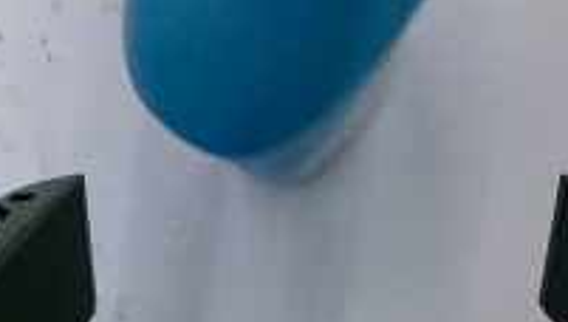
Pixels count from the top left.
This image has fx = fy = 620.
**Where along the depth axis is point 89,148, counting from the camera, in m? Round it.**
0.27 m or so.

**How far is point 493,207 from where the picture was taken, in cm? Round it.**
Approximately 26 cm.

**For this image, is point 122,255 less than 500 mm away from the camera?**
yes

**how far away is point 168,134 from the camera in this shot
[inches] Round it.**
That's 11 in.

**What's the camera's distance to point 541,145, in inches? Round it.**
Somewhere near 10 in.

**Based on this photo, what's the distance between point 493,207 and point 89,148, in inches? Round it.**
Straight line: 7 in.

